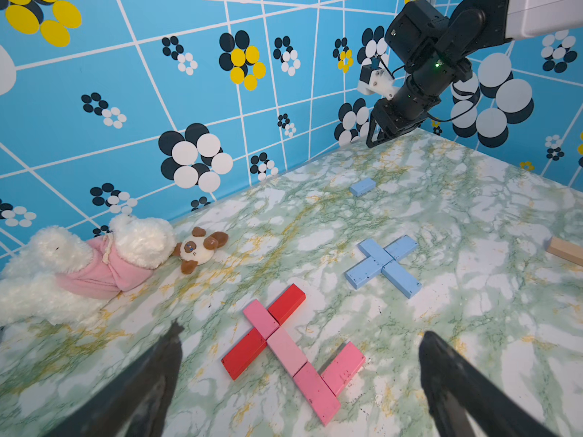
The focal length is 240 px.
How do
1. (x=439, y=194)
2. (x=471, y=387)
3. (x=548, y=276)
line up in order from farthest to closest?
(x=439, y=194), (x=548, y=276), (x=471, y=387)

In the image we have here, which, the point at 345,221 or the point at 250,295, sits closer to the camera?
the point at 250,295

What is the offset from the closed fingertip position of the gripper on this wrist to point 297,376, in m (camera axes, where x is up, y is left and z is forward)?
(-0.152, -0.007, 0.241)

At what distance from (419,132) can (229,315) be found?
77.3cm

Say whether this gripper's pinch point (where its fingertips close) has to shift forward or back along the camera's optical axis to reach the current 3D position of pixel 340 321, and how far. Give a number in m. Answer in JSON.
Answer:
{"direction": "forward", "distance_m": 0.299}

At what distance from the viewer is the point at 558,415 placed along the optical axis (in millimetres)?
294

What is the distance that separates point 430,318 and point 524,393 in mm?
120

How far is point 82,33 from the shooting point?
38.9cm

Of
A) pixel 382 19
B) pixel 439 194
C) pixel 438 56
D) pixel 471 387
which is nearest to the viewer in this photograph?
pixel 471 387

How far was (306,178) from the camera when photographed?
2.209 feet

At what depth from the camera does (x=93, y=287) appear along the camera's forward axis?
0.39m

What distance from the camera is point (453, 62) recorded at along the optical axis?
0.32m

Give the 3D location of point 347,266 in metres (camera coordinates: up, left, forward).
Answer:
(-0.083, -0.106, 0.466)

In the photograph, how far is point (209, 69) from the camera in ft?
1.68

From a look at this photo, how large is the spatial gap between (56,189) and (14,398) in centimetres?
32.1

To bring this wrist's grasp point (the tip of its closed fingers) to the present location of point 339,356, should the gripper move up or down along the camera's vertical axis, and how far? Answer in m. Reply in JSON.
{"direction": "down", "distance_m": 0.133}

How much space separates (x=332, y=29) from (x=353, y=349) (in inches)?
26.61

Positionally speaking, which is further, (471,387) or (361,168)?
(361,168)

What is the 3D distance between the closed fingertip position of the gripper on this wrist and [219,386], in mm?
324

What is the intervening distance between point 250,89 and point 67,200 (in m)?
0.45

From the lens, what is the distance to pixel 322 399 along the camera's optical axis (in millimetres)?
320

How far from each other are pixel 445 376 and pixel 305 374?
0.985ft

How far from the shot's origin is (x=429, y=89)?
0.36 meters

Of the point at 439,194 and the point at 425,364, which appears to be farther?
the point at 439,194

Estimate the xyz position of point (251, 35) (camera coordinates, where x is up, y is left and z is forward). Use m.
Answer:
(0.376, 0.088, 0.519)

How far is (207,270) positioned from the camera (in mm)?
493

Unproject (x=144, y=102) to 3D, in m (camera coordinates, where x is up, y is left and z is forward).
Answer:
(0.218, 0.295, 0.483)
